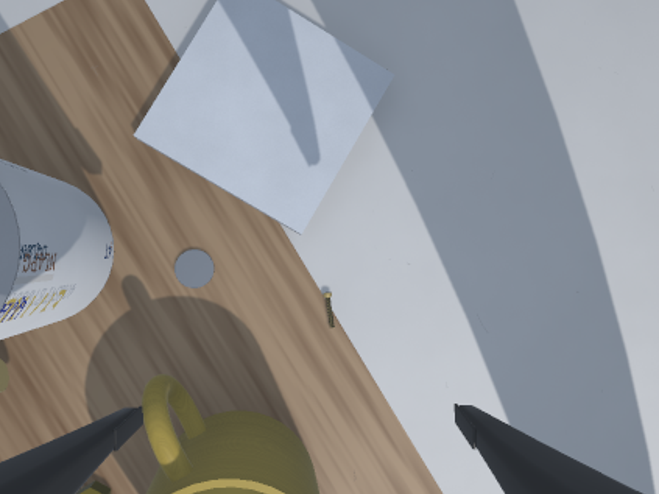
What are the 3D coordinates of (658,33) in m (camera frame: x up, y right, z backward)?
(0.125, 0.192, -0.305)

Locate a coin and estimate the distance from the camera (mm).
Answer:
(193, 268), 267 mm

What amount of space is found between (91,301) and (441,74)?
0.224 m

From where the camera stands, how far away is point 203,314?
0.270 metres

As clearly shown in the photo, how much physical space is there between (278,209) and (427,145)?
0.301 feet

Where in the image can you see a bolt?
[329,309]

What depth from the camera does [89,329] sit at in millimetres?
262

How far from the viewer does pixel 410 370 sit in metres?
0.284

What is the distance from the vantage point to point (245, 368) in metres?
0.272

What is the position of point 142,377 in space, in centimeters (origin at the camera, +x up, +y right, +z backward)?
(-6.8, -9.8, -26.5)

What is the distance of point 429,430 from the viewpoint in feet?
0.933

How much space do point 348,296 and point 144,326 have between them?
0.109m

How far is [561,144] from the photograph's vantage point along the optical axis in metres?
0.297

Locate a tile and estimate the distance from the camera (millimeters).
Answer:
(265, 105), 266 millimeters

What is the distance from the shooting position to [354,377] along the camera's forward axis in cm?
27.9

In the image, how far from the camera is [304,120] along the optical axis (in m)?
0.268

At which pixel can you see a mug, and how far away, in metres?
[223, 462], 0.204 metres

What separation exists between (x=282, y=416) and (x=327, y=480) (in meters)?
0.042
